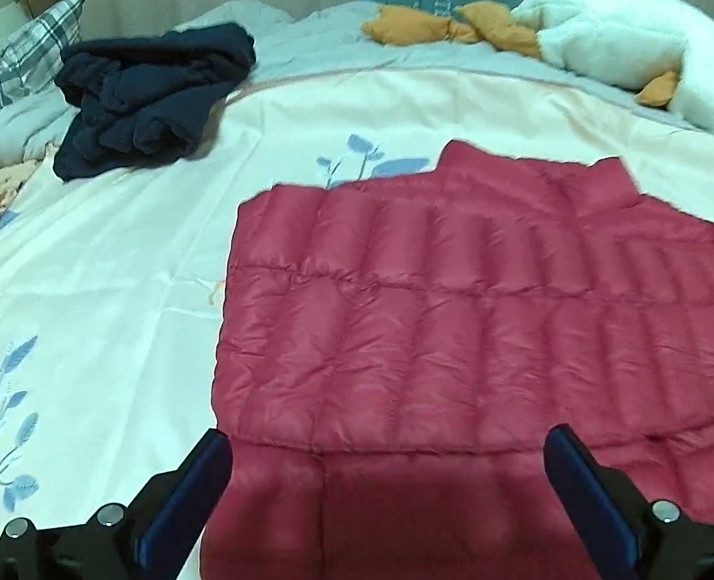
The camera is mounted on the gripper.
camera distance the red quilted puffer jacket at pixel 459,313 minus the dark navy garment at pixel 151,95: -20.7 cm
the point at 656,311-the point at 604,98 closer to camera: The point at 656,311
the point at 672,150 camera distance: 40.2 cm
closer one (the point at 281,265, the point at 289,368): The point at 289,368
